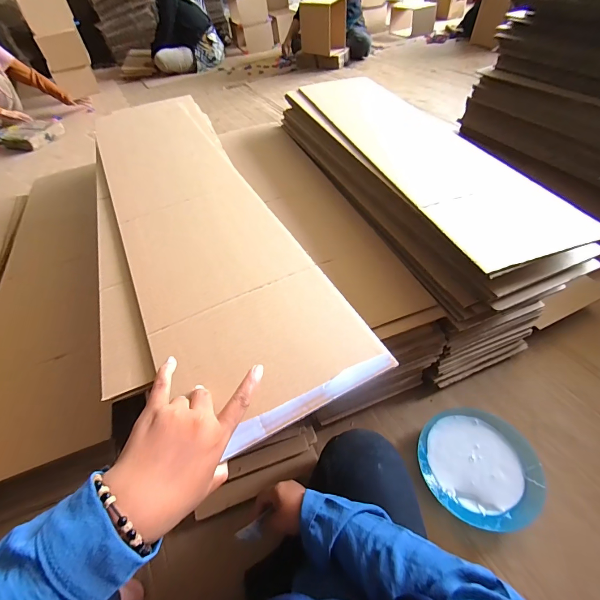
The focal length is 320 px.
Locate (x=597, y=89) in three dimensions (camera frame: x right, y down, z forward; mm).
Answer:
(1112, -784, 1212)

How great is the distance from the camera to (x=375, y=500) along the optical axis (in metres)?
0.507

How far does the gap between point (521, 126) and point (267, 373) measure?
1748mm

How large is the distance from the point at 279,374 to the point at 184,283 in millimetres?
212

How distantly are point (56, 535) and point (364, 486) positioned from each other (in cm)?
43.2

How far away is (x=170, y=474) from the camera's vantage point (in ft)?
0.818

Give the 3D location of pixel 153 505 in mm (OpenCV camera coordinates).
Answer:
(-106, 149, 235)

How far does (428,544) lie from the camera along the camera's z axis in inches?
15.00

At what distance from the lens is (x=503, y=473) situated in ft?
2.118

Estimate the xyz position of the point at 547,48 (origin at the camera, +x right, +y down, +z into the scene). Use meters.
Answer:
(1.023, -1.039, 1.340)

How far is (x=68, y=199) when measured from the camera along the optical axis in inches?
41.67

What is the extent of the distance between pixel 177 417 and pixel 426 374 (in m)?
0.620

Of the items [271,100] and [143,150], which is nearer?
[143,150]

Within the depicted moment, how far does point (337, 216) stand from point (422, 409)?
1.686 feet

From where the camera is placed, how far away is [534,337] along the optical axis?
2.772ft

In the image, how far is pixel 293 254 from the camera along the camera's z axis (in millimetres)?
515

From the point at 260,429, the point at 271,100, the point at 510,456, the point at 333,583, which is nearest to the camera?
the point at 260,429

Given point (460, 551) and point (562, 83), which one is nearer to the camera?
point (460, 551)

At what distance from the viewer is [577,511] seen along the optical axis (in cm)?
61.2

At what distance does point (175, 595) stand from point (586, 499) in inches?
30.81

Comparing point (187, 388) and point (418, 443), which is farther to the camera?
point (418, 443)

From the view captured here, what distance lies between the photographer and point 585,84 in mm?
1248

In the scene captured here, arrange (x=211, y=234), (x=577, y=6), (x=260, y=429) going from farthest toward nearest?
(x=577, y=6)
(x=211, y=234)
(x=260, y=429)
